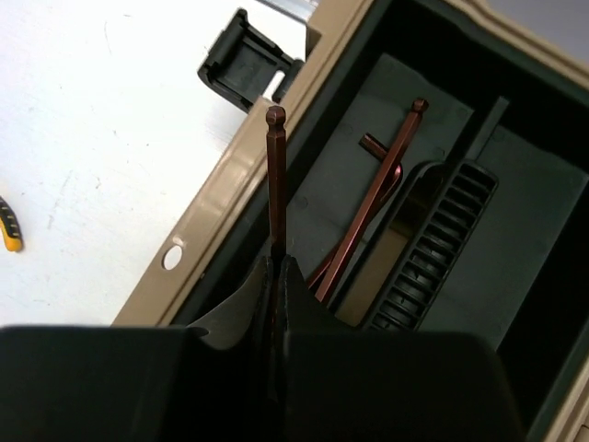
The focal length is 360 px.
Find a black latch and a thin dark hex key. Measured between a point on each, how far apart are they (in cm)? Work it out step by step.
Black latch: pixel (244, 60), depth ≈ 24.0 cm
Thin dark hex key: pixel (379, 192), depth ≈ 23.4 cm
Difference across the image ≈ 12.6 cm
Depth difference = 24.0 - 23.4 = 0.6 cm
Distance = √(difference across the image² + depth difference²) = √(12.6² + 0.6²) = 12.6 cm
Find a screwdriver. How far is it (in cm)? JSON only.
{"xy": [9, 225], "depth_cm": 35.6}
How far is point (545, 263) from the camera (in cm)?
24.3
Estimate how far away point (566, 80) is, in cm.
20.6
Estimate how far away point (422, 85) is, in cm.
25.3
